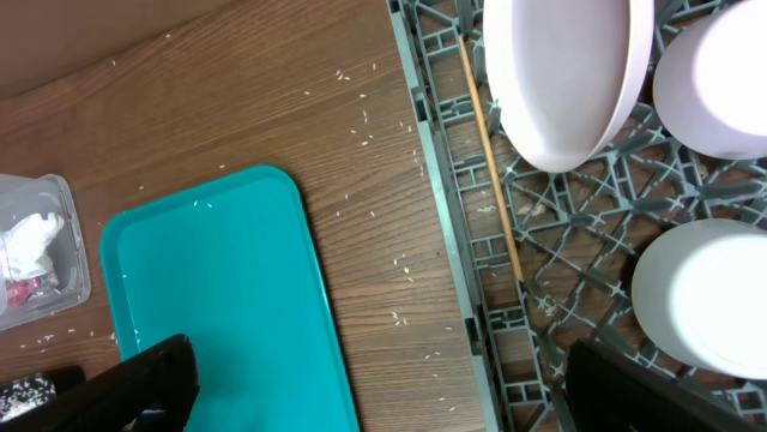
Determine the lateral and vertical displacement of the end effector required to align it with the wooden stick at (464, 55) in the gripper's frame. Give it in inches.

Go 3.1 in right and 2.2 in up.

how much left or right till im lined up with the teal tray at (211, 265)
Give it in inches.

I'd say 8.4 in left.

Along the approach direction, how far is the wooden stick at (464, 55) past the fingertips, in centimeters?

33.6 cm forward.

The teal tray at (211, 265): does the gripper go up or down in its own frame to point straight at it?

Go down.

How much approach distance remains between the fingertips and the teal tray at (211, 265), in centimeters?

33.9 cm ahead.

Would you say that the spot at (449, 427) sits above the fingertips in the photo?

No.

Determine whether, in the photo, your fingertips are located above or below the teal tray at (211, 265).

The fingertips appear below the teal tray at (211, 265) in the photo.

